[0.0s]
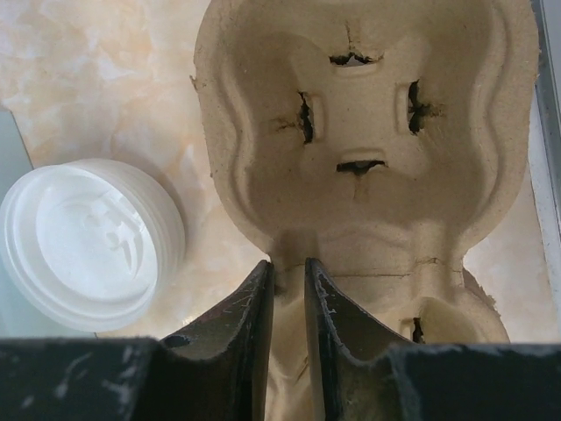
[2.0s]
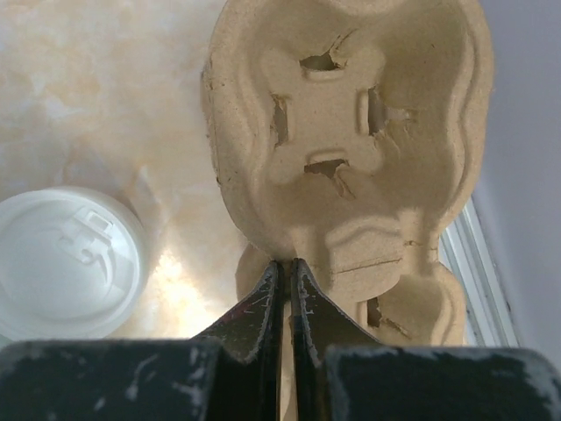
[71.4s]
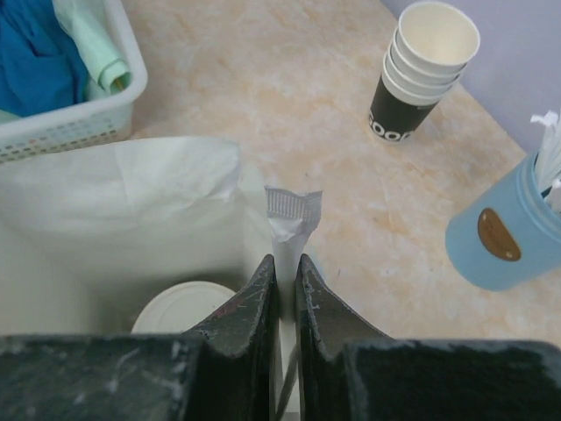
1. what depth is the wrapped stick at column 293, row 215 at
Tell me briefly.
Roughly 0.124 m from the viewpoint.
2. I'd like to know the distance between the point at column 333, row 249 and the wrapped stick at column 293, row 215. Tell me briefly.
roughly 0.319 m
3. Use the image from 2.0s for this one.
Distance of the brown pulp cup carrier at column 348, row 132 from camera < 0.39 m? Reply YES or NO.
YES.
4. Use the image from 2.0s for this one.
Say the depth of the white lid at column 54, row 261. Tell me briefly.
Depth: 0.228 m.
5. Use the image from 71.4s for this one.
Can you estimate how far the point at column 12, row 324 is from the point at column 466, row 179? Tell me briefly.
Best guess: 0.499 m.
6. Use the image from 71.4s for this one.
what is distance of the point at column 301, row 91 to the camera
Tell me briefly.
0.534 m or so.
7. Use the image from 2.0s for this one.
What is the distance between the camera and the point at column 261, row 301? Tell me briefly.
Close to 0.099 m.
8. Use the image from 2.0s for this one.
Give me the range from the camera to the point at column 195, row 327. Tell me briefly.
Close to 0.280 m.
